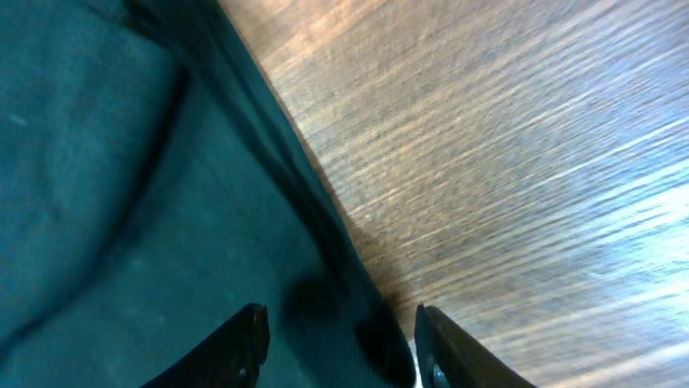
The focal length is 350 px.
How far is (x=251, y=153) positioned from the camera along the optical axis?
0.113 meters

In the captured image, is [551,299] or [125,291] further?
[125,291]

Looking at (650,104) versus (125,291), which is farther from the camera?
(125,291)

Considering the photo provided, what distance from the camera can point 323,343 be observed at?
0.121 metres

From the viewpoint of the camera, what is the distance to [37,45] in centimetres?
12.3

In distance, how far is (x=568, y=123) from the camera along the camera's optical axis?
93 millimetres

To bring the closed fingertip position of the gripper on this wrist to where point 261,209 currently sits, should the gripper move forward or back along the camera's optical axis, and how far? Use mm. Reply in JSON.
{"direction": "forward", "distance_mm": 21}

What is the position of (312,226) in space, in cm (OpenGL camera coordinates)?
(-0.9, -1.1, -11.2)

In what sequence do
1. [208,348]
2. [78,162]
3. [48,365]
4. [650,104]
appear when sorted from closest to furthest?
1. [208,348]
2. [650,104]
3. [78,162]
4. [48,365]

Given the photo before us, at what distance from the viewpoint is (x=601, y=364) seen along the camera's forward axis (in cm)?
10.1

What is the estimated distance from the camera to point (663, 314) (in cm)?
9.5

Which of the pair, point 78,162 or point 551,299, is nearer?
point 551,299

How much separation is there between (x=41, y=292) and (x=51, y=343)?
24 mm

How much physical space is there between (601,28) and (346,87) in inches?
2.66

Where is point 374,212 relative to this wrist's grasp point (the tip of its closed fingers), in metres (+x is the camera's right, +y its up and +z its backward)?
(0.010, 0.029, -0.014)

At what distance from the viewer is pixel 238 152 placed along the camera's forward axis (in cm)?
11.4

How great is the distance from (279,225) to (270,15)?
0.065m

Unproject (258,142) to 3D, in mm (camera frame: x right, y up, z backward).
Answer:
(-26, 16, -112)

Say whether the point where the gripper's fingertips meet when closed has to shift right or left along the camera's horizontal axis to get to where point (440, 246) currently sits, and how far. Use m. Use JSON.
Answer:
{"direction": "right", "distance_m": 0.030}

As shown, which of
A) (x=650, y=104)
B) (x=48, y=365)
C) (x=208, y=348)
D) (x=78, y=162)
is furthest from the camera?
(x=48, y=365)

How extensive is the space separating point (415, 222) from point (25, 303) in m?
0.168

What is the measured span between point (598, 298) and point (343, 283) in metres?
0.074

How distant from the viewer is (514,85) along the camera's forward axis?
0.095m

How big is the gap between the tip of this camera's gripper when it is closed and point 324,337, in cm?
3.0

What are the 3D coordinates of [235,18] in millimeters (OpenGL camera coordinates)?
(-33, 54, -109)

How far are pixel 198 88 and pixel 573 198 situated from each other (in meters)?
0.117

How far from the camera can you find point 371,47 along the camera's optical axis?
101 millimetres
